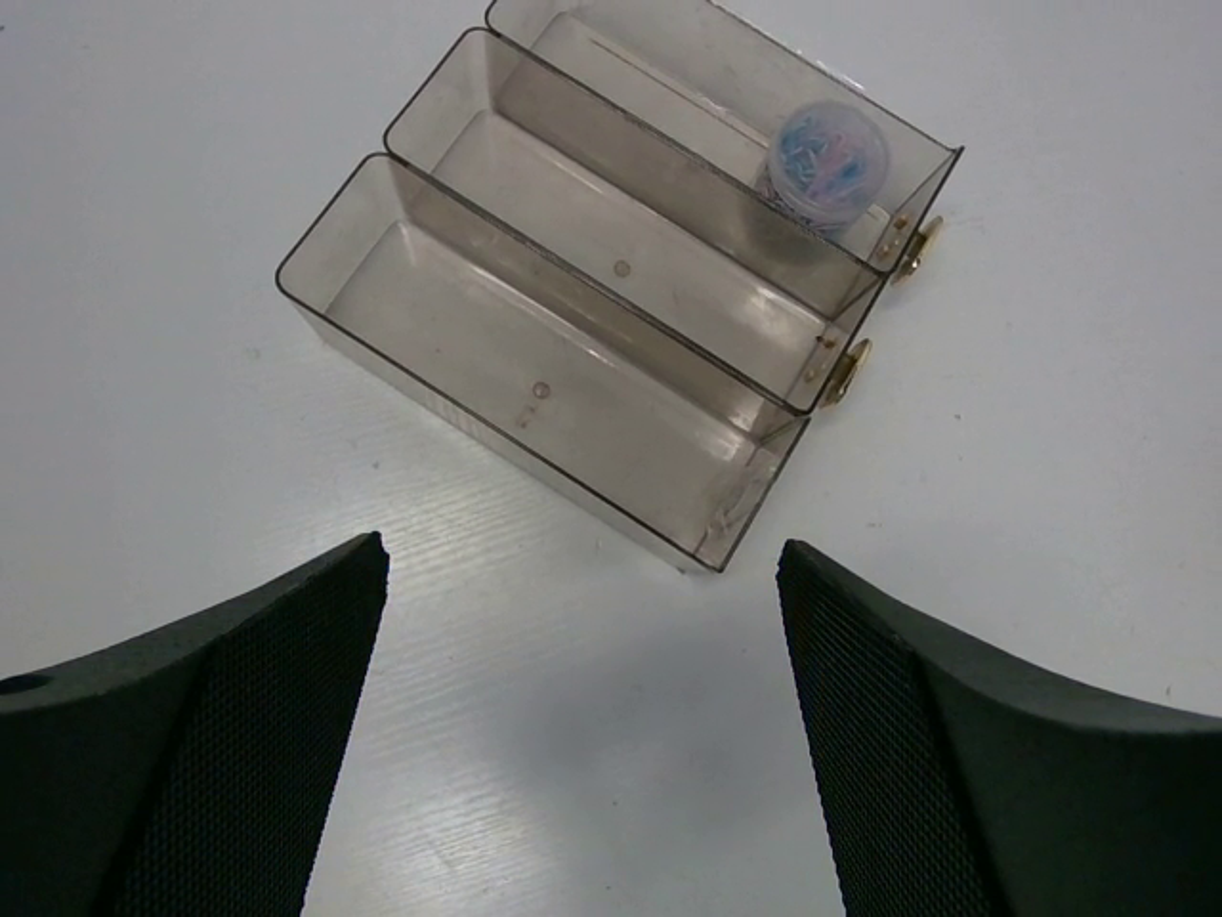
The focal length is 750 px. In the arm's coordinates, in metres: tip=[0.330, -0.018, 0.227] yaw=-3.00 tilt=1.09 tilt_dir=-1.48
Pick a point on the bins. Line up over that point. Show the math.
Bins: pixel (535, 392)
Going straight down, the gripper lands at: (556, 591)
Gap right in the image: about -0.012 m
Gap up in the image: about 0.098 m
Image right, in the arm's axes = (cos(yaw), sin(yaw)) = (cos(-3.00), sin(-3.00)) = (-0.990, -0.141)
Image up, in the arm's axes = (-sin(yaw), cos(yaw)) = (0.141, -0.990)
Move = gap right * image right + gap up * image up = -0.012 * (-0.990, -0.141) + 0.098 * (0.141, -0.990) = (0.026, -0.095) m
Goal = tip + move = (0.330, -0.018) + (0.026, -0.095) = (0.356, -0.113) m
Distance to move = sqrt(0.026^2 + (-0.095)^2) = 0.098 m
Lined up before the move (within 0.02 m)? 0.098 >= 0.02, so no
